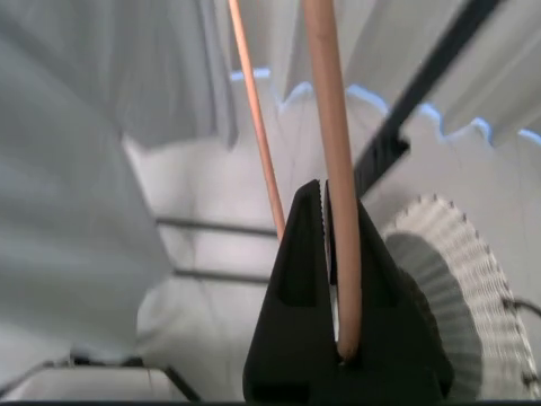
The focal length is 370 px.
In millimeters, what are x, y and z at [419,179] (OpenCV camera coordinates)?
(525, -83, 1250)

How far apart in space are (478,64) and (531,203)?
57.2 centimetres

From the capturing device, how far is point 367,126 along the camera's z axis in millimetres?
1280

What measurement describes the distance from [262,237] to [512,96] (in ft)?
3.021

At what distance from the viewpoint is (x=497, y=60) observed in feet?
3.239

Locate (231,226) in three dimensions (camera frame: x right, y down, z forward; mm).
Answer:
(-116, 68, 1109)

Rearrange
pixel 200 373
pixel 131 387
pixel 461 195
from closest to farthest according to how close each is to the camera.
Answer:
pixel 131 387
pixel 200 373
pixel 461 195

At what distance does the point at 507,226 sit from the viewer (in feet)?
4.008

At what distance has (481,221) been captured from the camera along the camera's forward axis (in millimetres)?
1220

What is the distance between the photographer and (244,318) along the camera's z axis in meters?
1.025

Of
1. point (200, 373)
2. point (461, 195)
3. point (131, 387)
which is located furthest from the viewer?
point (461, 195)

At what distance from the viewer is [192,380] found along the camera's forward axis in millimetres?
964

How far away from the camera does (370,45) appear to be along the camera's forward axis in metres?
1.051

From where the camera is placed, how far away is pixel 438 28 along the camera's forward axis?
95.2 cm

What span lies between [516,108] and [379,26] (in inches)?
23.29

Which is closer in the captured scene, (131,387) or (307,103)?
(131,387)

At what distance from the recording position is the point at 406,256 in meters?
0.910

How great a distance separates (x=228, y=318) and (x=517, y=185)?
1128 millimetres

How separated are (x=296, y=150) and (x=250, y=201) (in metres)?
0.236

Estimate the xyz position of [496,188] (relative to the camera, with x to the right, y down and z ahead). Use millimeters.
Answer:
(821, -52, 1268)

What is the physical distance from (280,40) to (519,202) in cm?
101.3

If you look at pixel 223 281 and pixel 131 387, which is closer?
pixel 131 387
